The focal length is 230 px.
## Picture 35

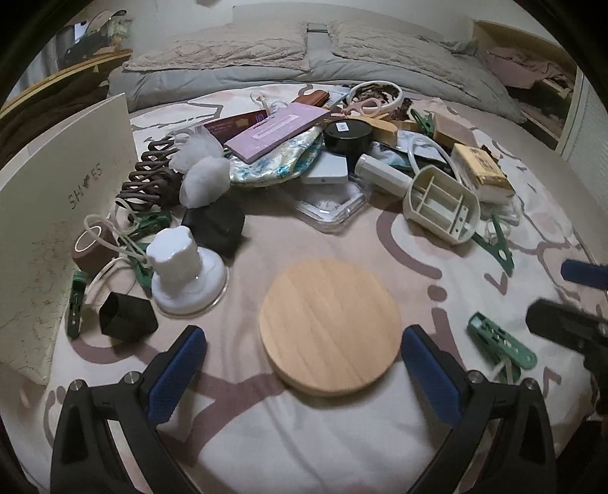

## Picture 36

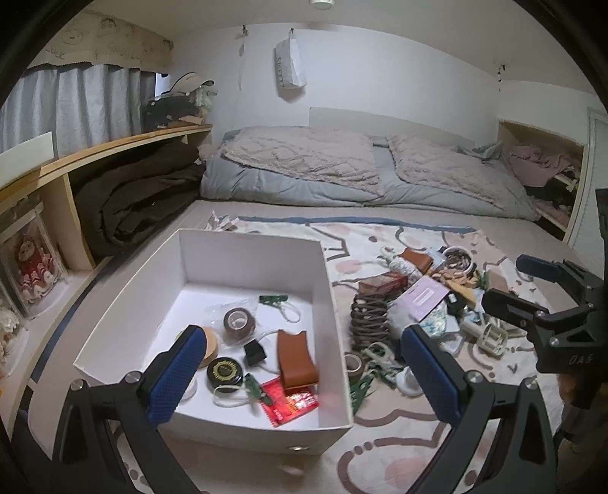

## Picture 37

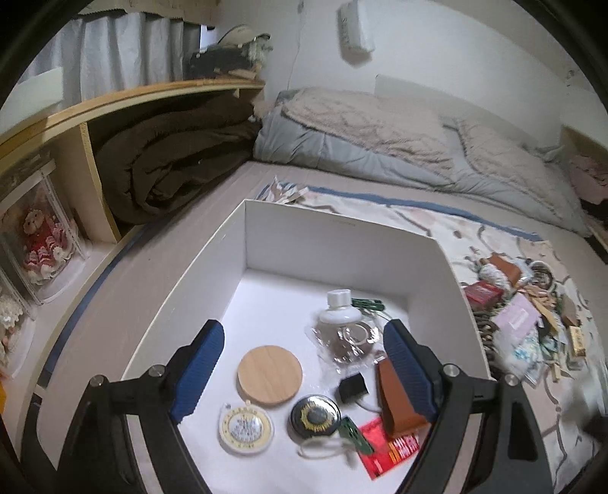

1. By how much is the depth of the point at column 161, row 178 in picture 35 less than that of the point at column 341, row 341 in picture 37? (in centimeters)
10cm.
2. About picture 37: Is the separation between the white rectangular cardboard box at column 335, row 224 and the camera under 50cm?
Yes.
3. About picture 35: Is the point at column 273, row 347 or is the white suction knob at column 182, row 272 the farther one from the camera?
The white suction knob at column 182, row 272.
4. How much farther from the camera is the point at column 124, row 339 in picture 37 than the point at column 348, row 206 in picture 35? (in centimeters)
8cm.
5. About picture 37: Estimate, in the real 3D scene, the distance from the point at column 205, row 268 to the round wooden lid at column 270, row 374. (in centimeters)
13cm.
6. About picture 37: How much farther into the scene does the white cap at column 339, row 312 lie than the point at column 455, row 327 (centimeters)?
7cm.
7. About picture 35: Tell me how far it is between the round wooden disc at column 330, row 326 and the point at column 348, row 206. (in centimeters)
10cm.
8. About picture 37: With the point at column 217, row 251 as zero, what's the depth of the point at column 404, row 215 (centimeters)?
27cm.
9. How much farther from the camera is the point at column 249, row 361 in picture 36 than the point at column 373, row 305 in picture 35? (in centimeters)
19cm.
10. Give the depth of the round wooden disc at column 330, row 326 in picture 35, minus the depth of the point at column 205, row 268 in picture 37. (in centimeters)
-11cm.
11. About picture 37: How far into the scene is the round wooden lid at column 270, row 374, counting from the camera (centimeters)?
22cm.
